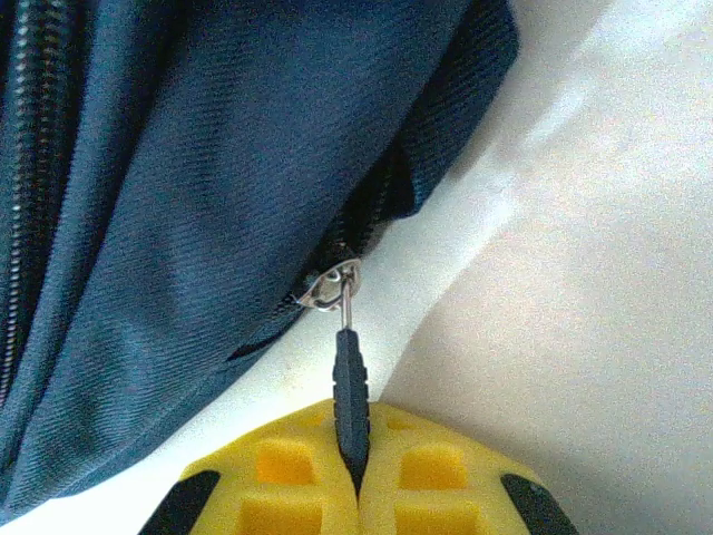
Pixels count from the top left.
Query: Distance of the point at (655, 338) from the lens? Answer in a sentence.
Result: From where the picture was taken, the point at (655, 338) is about 0.068 m away.
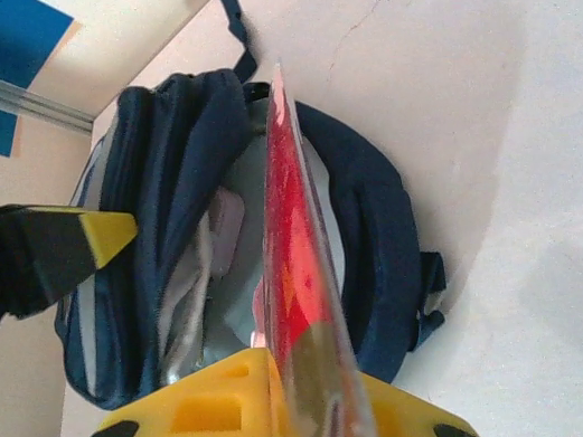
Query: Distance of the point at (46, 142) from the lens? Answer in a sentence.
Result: From where the picture was taken, the point at (46, 142) is about 0.903 m away.
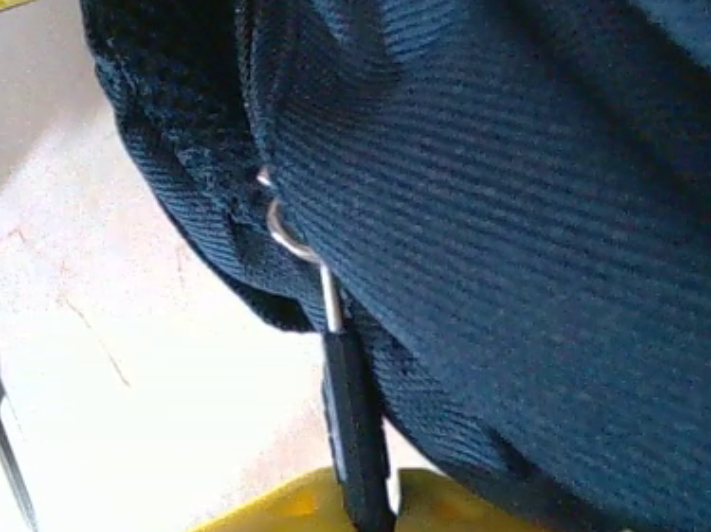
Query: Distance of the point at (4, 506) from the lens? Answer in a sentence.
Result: From where the picture was taken, the point at (4, 506) is about 0.223 m away.
